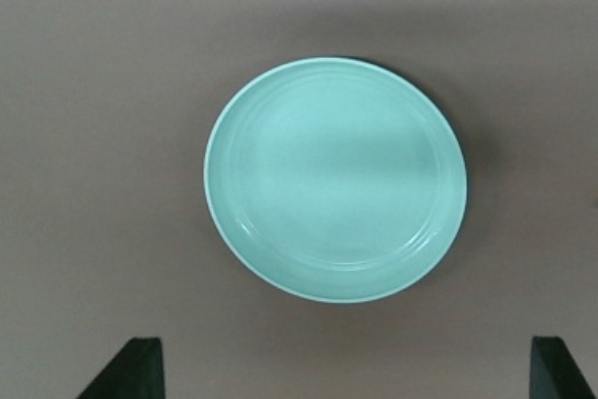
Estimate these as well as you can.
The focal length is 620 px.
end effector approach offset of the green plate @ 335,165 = 32.0 cm.
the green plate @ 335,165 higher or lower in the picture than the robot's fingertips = Higher.
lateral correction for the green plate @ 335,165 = Left 3.1 cm.
